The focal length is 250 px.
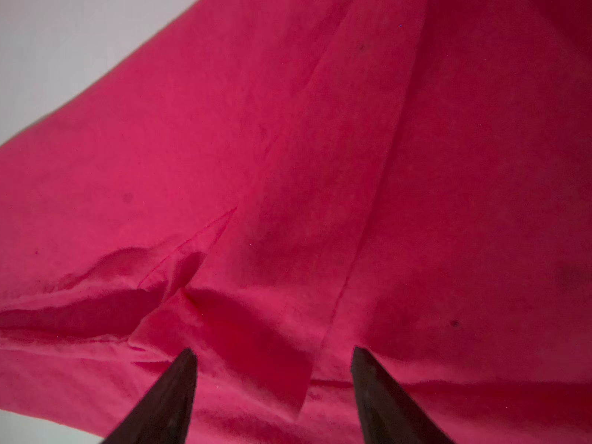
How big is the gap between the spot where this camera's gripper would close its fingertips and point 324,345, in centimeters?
3.9

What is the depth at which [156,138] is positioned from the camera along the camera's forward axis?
13.5 cm

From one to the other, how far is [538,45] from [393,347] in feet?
0.37

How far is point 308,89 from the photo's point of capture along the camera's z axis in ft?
0.35

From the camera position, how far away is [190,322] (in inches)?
4.90

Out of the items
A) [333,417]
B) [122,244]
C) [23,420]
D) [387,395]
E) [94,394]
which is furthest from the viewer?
[23,420]

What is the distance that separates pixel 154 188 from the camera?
14.0 centimetres

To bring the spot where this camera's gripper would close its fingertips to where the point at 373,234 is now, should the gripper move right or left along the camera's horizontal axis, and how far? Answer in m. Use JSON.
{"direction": "right", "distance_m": 0.043}

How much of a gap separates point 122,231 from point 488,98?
193 millimetres

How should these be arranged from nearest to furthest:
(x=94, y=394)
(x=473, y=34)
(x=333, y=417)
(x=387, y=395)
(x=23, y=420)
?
(x=387, y=395), (x=473, y=34), (x=333, y=417), (x=94, y=394), (x=23, y=420)

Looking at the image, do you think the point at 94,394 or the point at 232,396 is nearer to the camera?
the point at 232,396

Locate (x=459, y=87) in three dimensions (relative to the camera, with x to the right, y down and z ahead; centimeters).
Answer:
(5.8, -4.5, 9.5)

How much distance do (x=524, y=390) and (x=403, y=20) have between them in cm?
13.6

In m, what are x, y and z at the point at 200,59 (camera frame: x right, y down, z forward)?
(-0.049, -0.077, 0.121)

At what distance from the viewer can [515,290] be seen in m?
0.10

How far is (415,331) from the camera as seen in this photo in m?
0.11

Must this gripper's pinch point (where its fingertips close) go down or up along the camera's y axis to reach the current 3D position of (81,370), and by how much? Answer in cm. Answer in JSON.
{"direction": "down", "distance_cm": 6.0}

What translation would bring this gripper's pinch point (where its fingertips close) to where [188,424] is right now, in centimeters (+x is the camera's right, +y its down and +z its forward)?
(-2.7, 1.6, -1.1)

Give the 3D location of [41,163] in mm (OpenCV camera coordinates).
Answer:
(-193, -41, 169)

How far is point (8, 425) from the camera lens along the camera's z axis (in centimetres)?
25.4

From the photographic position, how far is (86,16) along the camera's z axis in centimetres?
14.8

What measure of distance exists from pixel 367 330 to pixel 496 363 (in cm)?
4.7

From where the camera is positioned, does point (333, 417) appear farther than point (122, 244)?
No

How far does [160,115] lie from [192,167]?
35 millimetres

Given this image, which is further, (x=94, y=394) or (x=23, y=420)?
(x=23, y=420)

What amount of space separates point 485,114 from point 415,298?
2.72 inches

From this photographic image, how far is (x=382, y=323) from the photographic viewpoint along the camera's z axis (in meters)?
0.11
